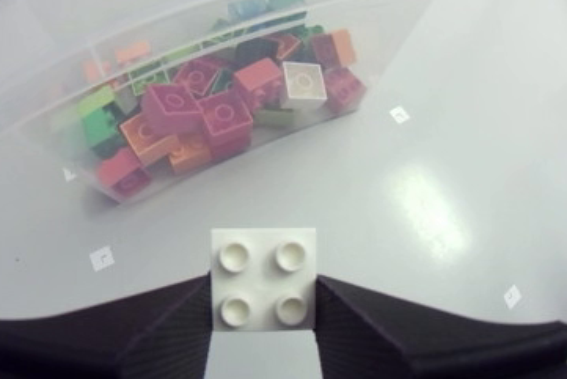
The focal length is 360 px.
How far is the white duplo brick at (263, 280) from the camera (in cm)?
11.2
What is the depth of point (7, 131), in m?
0.106
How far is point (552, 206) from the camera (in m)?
0.276
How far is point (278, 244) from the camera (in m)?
0.107
